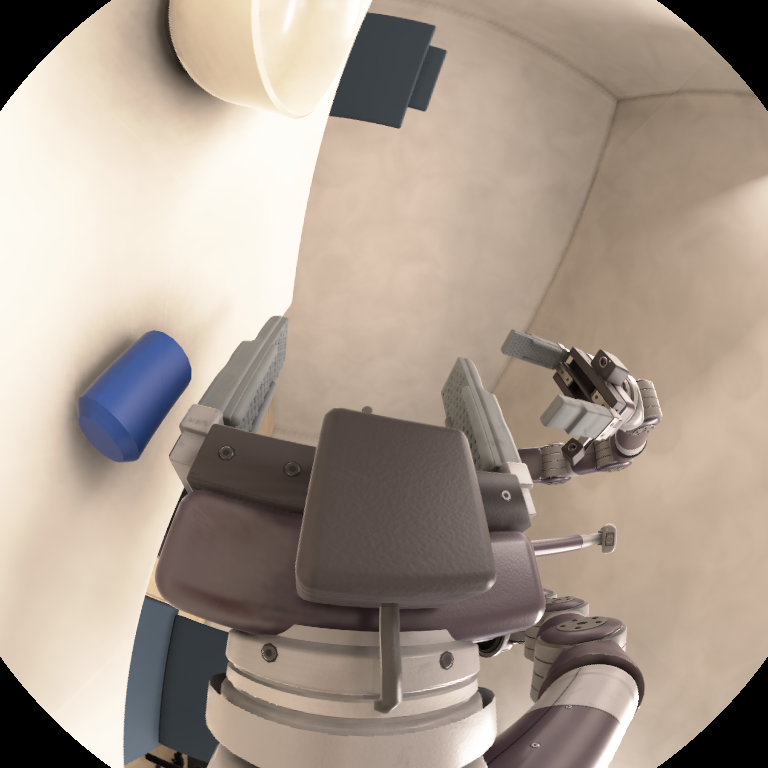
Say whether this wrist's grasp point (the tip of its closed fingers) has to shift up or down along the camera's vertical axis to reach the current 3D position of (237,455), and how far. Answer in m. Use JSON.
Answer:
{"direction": "down", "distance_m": 0.033}

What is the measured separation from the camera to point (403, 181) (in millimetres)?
2003

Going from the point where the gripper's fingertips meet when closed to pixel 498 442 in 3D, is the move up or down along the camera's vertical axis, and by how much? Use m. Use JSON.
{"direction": "down", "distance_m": 0.039}

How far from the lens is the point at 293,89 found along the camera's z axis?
7.0cm

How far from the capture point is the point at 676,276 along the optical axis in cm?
104.8

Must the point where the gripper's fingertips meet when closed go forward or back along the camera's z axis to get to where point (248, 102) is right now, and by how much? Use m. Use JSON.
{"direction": "back", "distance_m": 0.108}

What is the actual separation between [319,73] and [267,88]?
7.1 cm

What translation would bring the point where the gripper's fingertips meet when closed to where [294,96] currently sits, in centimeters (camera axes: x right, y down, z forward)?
(-3.0, -10.5, -8.7)

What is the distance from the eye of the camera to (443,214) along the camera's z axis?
7.157 feet

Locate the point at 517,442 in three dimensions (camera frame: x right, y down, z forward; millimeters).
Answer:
(1384, 606, 2680)

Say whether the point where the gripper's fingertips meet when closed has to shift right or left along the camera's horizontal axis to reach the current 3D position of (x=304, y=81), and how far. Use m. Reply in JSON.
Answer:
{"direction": "left", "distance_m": 0.028}

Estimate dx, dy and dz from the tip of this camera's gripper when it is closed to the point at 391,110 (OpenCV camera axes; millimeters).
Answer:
(30, -805, 412)

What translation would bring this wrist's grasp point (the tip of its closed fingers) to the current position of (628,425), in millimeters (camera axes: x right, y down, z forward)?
(310, 66, 100)

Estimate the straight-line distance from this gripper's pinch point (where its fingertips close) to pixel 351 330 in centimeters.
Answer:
285.7

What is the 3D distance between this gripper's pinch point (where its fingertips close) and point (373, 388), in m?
3.276

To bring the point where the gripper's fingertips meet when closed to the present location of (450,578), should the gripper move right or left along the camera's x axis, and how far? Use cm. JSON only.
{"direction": "right", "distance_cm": 1.7}

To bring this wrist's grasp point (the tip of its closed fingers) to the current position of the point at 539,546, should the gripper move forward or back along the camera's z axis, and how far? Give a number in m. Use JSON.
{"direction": "forward", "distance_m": 0.433}

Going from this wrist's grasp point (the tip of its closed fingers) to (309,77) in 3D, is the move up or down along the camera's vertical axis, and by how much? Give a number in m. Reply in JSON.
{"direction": "up", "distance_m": 0.124}
